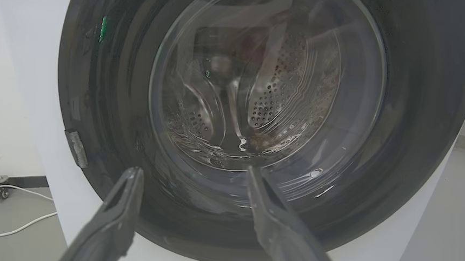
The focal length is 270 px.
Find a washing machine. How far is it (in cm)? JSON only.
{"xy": [200, 74], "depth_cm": 35.8}
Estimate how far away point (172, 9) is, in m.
0.280
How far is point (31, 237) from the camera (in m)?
0.810
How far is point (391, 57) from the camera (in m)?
0.302
